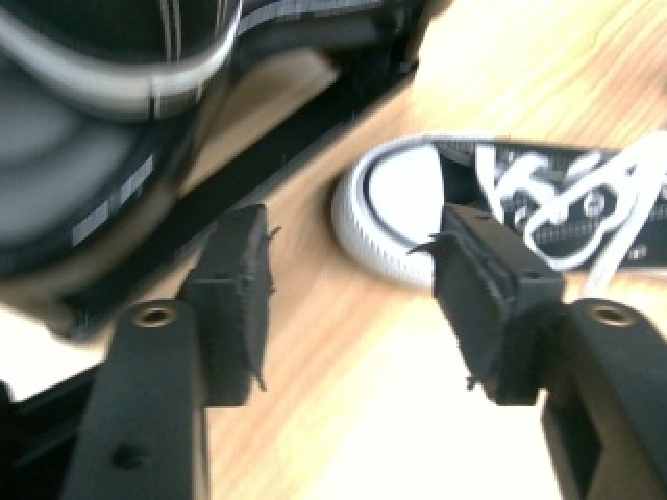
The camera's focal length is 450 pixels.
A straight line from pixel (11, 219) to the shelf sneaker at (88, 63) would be 5.5 cm long.
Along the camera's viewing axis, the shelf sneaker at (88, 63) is 13.1 cm out.
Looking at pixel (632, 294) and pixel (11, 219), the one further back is pixel (632, 294).
